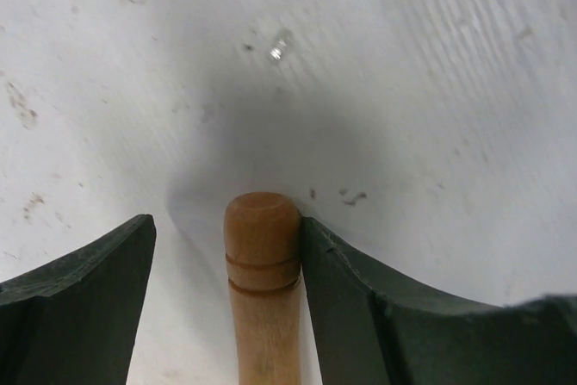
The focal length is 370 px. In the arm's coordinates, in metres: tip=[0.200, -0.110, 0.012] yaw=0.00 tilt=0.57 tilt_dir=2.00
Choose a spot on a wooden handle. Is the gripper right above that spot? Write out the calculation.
Wooden handle: at (263, 214)
Where the gripper would land: (226, 225)
Gap right in the image: about 0.017 m
Gap up in the image: about 0.011 m
Image right, in the arm's axes = (cos(yaw), sin(yaw)) = (cos(0.00), sin(0.00)) = (1.000, 0.000)
Image up, in the arm's axes = (-sin(yaw), cos(yaw)) = (0.000, 1.000)
Move = gap right * image right + gap up * image up = 0.017 * (1.000, 0.000) + 0.011 * (0.000, 1.000) = (0.017, 0.011) m
Target = tip + move = (0.200, -0.110) + (0.017, 0.011) = (0.217, -0.099) m
Distance to move = sqrt(0.017^2 + 0.011^2) = 0.02025 m
Lined up (within 0.02 m)? 0.02025 >= 0.02, so no
